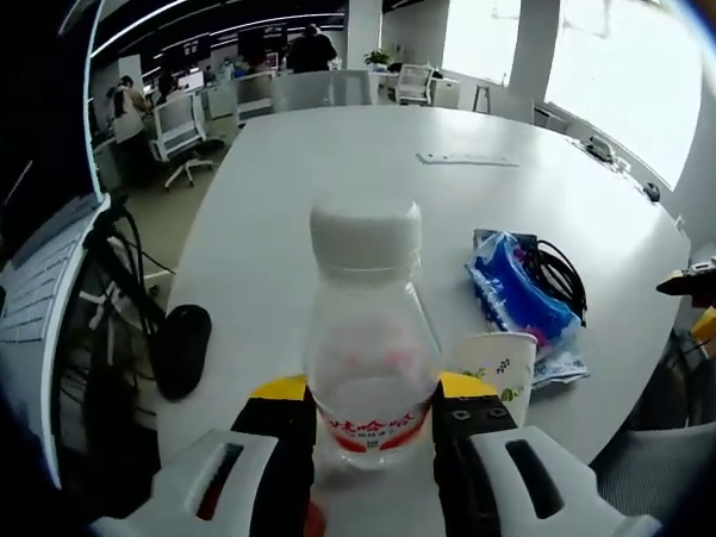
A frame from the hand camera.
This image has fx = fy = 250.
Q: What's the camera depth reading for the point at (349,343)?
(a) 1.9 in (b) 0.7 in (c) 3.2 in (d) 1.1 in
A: c
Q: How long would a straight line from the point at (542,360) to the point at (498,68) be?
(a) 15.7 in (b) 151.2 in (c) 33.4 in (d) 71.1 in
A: b
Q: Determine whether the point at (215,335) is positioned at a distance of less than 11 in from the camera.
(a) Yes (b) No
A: a
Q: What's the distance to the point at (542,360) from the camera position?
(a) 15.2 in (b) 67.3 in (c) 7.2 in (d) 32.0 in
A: c
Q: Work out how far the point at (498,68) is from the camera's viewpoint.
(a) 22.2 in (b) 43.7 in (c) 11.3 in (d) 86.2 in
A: d
